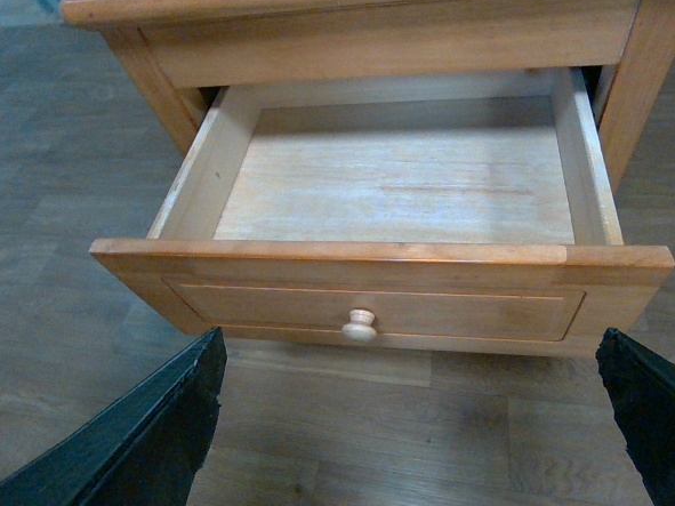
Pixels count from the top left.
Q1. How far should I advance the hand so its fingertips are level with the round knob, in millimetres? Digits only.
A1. 183

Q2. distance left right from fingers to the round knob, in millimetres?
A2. 13 to the left

